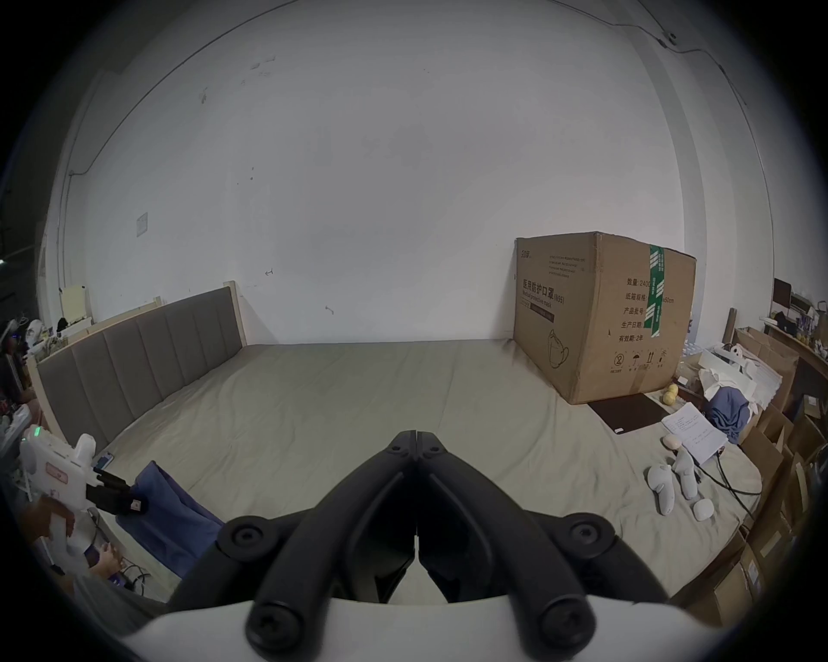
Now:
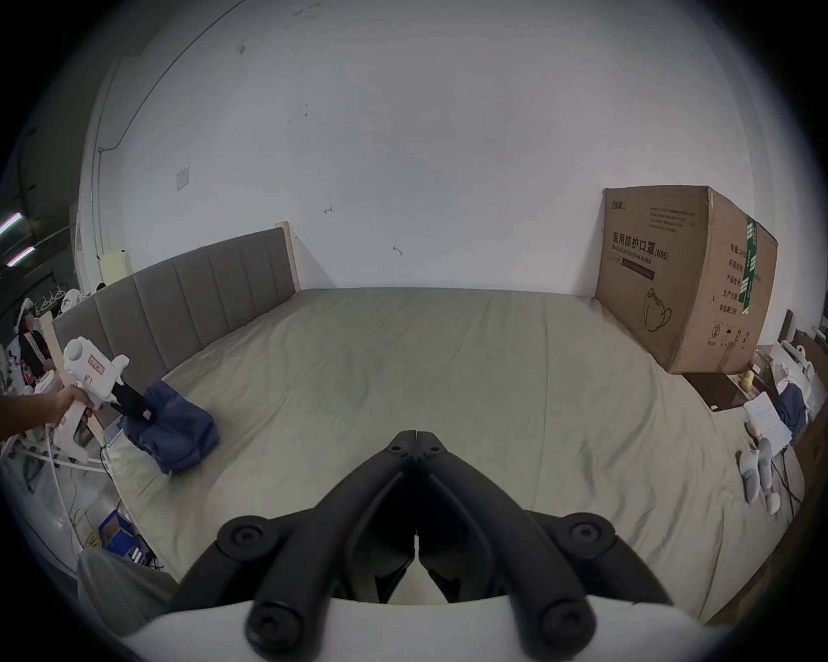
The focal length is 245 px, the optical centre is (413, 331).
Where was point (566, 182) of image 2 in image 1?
[478, 238]
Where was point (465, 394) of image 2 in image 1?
[367, 438]
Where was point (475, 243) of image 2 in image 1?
[397, 300]
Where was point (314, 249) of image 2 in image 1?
[257, 308]
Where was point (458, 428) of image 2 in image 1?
[358, 464]
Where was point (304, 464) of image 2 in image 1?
[246, 492]
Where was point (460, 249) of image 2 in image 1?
[384, 306]
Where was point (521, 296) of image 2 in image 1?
[439, 346]
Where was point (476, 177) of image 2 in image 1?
[395, 240]
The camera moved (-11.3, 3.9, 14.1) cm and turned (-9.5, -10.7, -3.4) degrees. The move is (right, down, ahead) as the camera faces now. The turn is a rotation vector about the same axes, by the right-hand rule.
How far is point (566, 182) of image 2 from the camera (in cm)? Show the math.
Match in image 1: (478, 238)
Lens distortion: too large to triangulate
Depth ≈ 76.6 cm
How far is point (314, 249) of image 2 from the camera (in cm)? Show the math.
Match in image 1: (257, 308)
Lens distortion: too large to triangulate
Depth ≈ 116.4 cm
